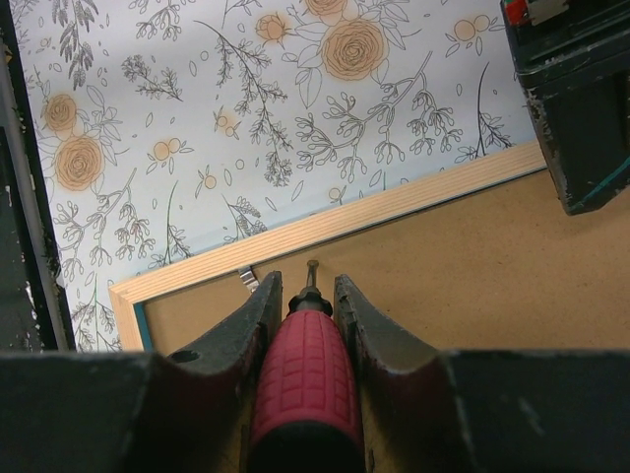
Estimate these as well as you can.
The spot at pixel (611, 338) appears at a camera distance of 0.19 m.
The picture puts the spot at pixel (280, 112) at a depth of 0.24 m.
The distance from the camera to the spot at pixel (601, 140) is 0.13 m.
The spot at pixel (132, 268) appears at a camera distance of 0.26 m.
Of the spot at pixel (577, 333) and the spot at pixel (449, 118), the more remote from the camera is the spot at pixel (449, 118).
